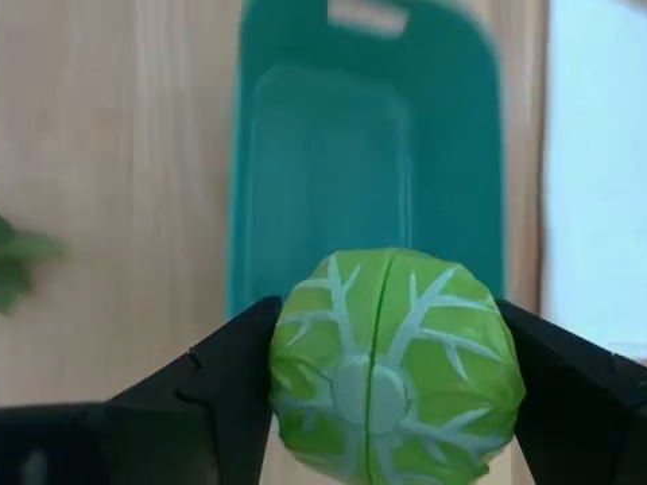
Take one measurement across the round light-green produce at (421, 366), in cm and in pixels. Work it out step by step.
Real size ≈ 4.6 cm
Edge pixels: (270, 366), (518, 366)
Size in the image = 518 - 270 = 248 px
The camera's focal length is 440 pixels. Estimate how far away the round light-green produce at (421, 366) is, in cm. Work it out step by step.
Depth = focal length * real size / size in the image = 440 * 4.6 / 248 = 8.2 cm
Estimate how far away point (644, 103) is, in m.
0.28
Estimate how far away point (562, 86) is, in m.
0.26
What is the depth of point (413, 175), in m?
0.21
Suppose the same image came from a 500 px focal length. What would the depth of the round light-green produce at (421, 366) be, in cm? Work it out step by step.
Depth = focal length * real size / size in the image = 500 * 4.6 / 248 = 9.3 cm
